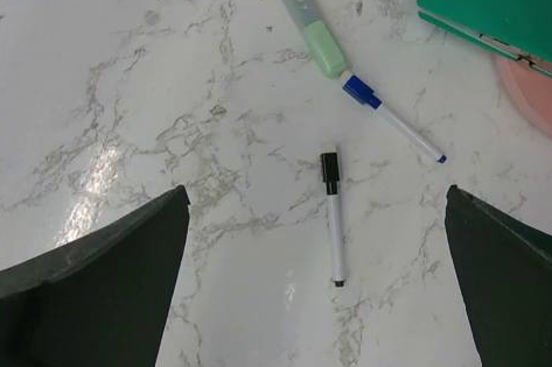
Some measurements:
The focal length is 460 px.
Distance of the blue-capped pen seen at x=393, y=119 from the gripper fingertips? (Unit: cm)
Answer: 24.5 centimetres
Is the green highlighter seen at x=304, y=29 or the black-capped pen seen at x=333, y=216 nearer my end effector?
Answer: the black-capped pen
